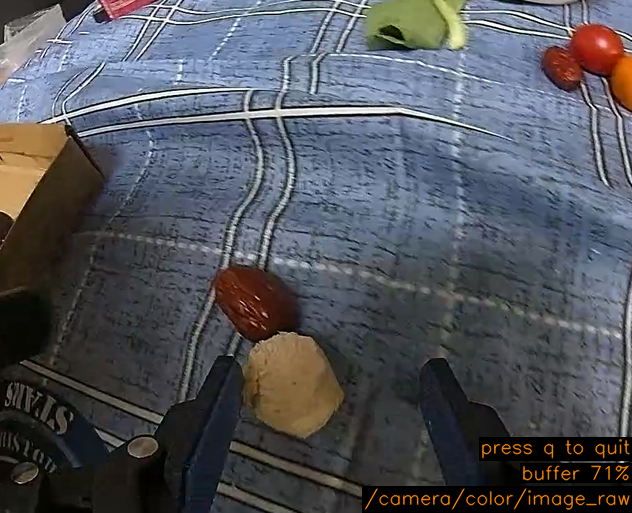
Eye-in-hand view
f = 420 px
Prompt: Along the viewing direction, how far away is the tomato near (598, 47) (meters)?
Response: 0.163 m

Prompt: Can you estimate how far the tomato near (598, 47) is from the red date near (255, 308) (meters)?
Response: 0.212 m

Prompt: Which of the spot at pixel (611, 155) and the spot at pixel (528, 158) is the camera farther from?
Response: the spot at pixel (611, 155)

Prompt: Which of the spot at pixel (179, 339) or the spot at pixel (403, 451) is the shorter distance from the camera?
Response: the spot at pixel (403, 451)

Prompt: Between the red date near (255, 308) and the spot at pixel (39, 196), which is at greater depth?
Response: the spot at pixel (39, 196)

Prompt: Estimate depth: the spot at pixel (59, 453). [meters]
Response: 0.133 m

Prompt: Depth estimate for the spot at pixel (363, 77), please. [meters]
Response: 0.183 m

